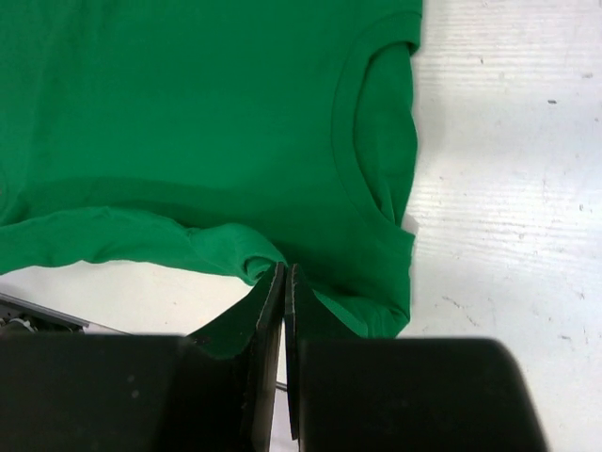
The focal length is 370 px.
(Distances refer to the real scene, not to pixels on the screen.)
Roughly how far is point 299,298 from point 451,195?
0.689 ft

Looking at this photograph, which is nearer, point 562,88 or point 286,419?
point 286,419

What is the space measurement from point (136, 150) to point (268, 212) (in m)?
0.159

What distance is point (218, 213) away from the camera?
361mm

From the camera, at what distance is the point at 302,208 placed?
32.4 centimetres

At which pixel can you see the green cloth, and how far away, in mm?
(187,114), 340 mm

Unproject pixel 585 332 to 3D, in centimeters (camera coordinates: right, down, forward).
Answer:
(21.2, 7.5, 27.1)

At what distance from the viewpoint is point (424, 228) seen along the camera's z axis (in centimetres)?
29.2

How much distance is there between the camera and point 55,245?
434mm

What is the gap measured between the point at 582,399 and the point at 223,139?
367 mm

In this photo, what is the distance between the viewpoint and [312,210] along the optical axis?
32.1 centimetres

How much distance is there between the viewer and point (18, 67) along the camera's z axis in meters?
0.406

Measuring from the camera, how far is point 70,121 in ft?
1.315

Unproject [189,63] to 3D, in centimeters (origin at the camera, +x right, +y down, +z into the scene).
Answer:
(-9.9, -14.8, 32.3)

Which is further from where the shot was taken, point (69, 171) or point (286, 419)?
point (69, 171)

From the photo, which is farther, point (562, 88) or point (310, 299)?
point (562, 88)

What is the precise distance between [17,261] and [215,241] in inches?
10.75

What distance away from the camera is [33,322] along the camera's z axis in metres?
0.560
